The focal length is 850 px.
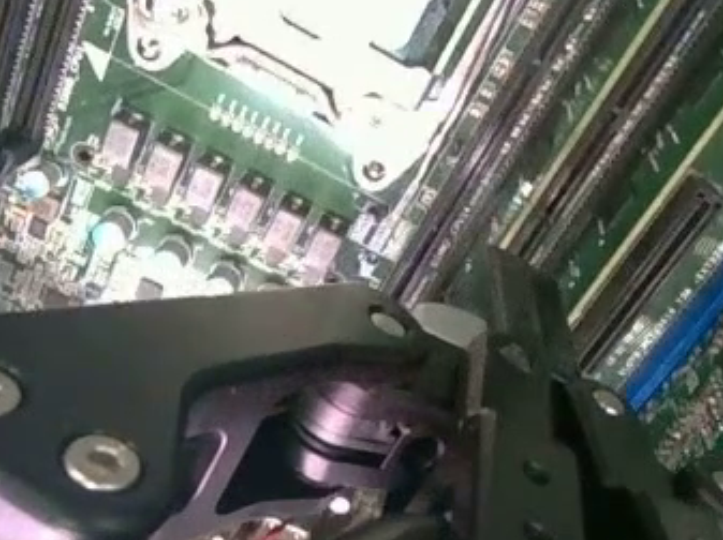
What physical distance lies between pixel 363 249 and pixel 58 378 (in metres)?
0.14

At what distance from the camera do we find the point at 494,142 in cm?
19.4

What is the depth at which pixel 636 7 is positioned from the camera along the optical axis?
0.18 m

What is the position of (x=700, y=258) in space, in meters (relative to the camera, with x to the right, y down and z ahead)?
(0.082, -0.003, 0.199)

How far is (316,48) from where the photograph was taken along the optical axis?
0.613ft

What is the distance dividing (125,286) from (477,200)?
0.310ft

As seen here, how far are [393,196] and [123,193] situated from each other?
6.6 cm

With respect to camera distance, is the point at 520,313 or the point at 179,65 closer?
the point at 520,313

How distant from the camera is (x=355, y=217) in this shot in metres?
0.21

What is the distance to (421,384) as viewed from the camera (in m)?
0.12

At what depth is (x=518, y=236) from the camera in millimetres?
203

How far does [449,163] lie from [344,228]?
31 mm

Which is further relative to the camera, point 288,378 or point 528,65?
point 528,65

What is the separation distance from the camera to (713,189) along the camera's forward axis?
0.622 feet

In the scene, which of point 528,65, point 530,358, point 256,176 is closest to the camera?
point 530,358

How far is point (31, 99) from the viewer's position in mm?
203

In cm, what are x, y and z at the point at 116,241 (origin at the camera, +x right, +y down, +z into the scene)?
(-5.9, -0.7, 21.7)

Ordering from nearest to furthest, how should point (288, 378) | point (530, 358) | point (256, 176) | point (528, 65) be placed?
point (288, 378) < point (530, 358) < point (528, 65) < point (256, 176)

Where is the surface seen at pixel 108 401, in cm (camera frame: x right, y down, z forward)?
(-2.4, 1.2, 8.1)

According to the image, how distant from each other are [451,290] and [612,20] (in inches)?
2.80

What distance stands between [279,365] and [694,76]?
122 mm

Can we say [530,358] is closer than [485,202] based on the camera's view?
Yes

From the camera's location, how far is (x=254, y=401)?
100 mm
